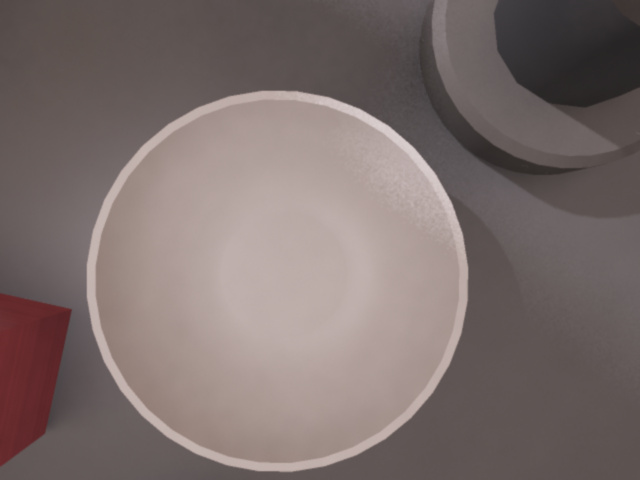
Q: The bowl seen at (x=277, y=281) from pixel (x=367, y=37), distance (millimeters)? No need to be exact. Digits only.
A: 109
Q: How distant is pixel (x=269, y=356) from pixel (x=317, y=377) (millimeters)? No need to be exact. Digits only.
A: 22
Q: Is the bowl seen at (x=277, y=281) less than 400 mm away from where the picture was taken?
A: Yes.
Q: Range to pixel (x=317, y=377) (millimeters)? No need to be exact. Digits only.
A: 236
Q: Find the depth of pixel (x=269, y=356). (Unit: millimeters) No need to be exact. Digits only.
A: 241
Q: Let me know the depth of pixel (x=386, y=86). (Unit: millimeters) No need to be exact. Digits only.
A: 244
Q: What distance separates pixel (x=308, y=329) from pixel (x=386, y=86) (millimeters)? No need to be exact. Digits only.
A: 107
